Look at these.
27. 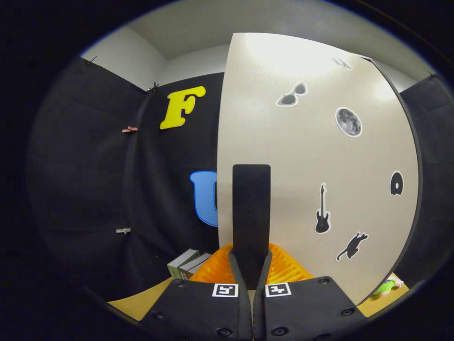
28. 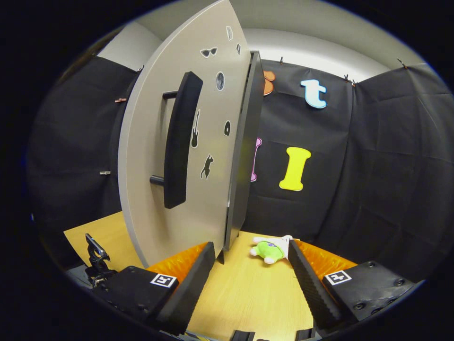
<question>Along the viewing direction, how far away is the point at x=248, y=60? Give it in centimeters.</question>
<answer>35.7 cm.</answer>
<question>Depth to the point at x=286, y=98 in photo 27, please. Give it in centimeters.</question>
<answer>15.7 cm.</answer>
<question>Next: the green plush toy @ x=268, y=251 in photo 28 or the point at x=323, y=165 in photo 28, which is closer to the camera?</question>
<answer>The green plush toy @ x=268, y=251 in photo 28.</answer>
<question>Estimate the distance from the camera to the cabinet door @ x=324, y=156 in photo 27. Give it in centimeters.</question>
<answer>14.4 cm.</answer>
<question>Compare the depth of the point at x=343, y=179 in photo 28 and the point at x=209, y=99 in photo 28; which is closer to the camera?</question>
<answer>The point at x=209, y=99 in photo 28.</answer>
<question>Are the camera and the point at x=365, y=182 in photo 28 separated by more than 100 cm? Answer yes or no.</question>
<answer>No.</answer>
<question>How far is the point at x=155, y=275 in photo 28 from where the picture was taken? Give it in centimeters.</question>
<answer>6.9 cm.</answer>
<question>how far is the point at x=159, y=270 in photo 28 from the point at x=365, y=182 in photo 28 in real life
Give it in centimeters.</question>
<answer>92.7 cm.</answer>
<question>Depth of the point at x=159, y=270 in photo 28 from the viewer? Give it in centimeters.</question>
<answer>8.2 cm.</answer>
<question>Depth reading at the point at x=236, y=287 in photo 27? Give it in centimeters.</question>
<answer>5.9 cm.</answer>
